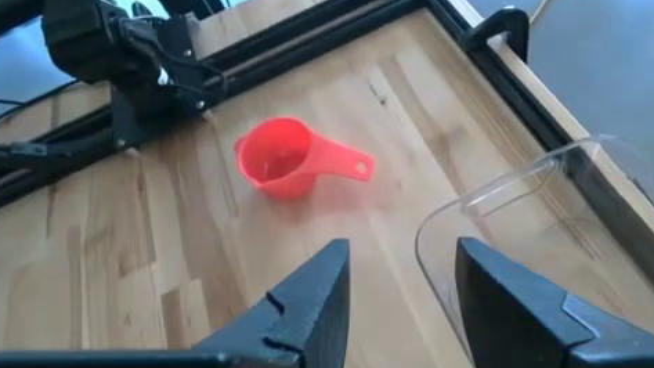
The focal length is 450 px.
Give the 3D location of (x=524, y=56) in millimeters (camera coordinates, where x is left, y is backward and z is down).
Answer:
(-227, -494, -147)

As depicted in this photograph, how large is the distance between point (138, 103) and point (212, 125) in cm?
8.7

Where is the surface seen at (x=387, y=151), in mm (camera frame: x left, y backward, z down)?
(-66, -475, -35)

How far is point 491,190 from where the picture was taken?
1.357 ft

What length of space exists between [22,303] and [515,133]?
0.560 meters

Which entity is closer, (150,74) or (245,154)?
(245,154)

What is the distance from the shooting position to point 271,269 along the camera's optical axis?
44.7cm

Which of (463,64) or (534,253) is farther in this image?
(463,64)

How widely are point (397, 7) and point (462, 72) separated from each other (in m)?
0.135

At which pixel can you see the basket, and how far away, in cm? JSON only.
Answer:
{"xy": [537, 228], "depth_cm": 38.5}

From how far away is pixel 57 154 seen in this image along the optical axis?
22.57 inches

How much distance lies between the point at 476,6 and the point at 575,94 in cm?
58.5

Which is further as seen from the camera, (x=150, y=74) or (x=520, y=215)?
(x=150, y=74)

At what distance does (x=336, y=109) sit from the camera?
527mm

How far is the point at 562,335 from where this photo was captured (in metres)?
0.059

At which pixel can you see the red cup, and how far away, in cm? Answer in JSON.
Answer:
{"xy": [281, 157], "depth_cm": 48.6}

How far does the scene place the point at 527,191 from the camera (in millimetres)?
406

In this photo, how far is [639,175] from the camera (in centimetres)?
37.5

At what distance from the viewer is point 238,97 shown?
588 millimetres
